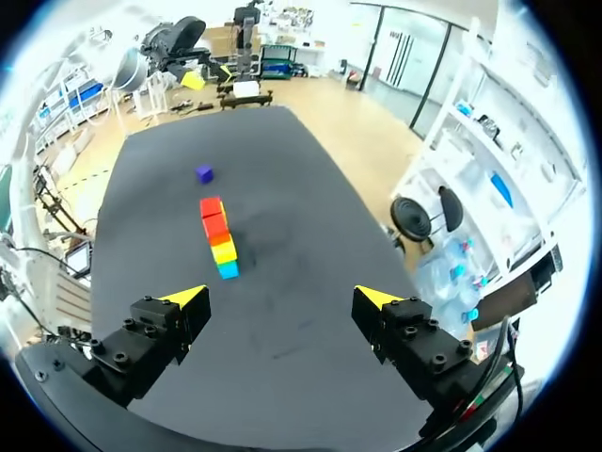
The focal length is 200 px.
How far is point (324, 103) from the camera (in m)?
2.617
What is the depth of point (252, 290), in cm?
32.3
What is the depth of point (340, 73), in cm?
348.4
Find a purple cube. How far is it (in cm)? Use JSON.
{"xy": [203, 171], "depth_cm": 42.8}
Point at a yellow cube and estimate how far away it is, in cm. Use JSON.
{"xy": [224, 253], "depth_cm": 26.4}
